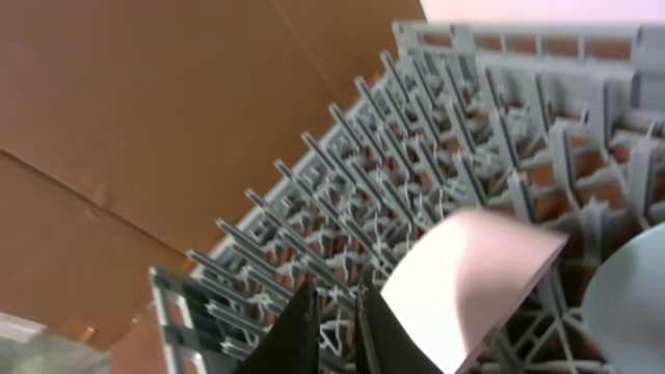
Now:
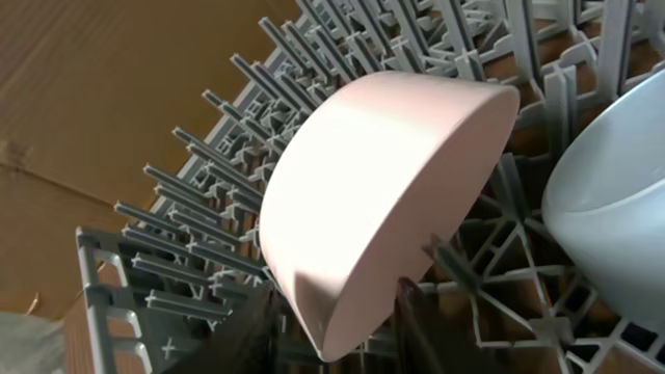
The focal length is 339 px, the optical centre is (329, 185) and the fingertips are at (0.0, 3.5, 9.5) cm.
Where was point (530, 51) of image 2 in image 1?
[568, 170]
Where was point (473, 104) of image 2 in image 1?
[545, 252]
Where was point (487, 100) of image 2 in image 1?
[555, 248]
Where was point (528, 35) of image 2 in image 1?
[566, 159]
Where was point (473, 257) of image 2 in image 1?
[515, 342]
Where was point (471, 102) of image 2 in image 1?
[543, 250]
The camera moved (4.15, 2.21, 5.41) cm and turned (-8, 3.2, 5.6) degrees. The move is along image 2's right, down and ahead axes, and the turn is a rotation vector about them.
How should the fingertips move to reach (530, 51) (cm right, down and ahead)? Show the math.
Same point in image 1: (568, 170)
Lens distortion: small
Without the rotation = (568, 170) rotated by (8, -3.2, -5.6) degrees = (540, 101)
Parallax in y = 101 − 51 = 50 px
Pixels from centre = 101 − 185 = -84 px
Depth = (focal length × move down − pixels from centre × move ahead) / parallax = (339 × 2.21 − (-84) × 5.41) / 50 = (749.19 − (-454.44)) / 50 = 1203.63 / 50 = 24.1 cm
Right of the camera ≈ 14.5 cm
Down from the camera ≈ -9.6 cm
Offset = (right, down, depth) − fingertips = (14.5, -9.6, 24.1) − (0.0, 3.5, 9.5) = (14.5, -13.1, 14.6) cm
Between the fingers? no
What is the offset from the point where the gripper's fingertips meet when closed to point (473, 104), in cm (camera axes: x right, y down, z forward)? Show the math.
Same point in image 1: (545, 252)
Lens distortion: small
Without the rotation = (545, 252) rotated by (8, -3.2, -5.6) degrees = (520, 183)
Parallax in y = 183 − 104 = 79 px
Pixels from centre = 183 − 185 = -2 px
Depth = (focal length × move down − pixels from centre × move ahead) / parallax = (339 × 2.21 − (-2) × 5.41) / 79 = (749.19 − (-10.82)) / 79 = 760.01 / 79 = 9.6 cm
Right of the camera = (x − centre x) × depth / focal length = (473 − 329) × 9.6 / 339 = 4.1 cm
Down from the camera = (y − centre y) × depth / focal length = (104 − 185) × 9.6 / 339 = -2.3 cm
Offset = (right, down, depth) − fingertips = (4.1, -2.3, 9.6) − (0.0, 3.5, 9.5) = (4.1, -5.8, 0.1) cm
Between the fingers? no
